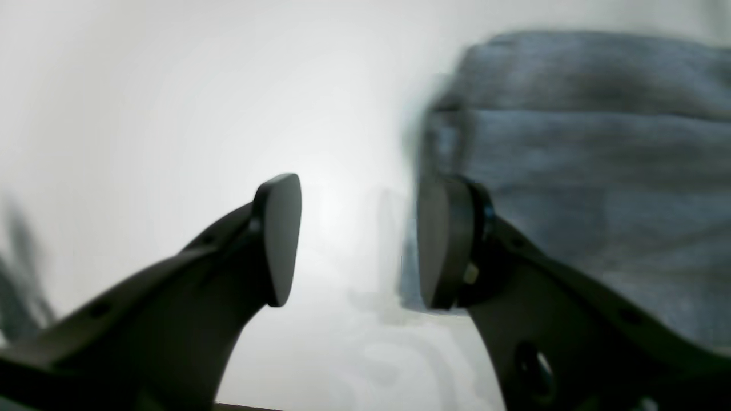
(1) For this image, determine the depth of the grey shirt at (600, 143). (in inches)
Solution: 6.0
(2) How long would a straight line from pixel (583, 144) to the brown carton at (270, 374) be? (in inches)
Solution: Not in view
(3) Less than 3 inches from the camera: is that where pixel (542, 23) is?
Solution: No
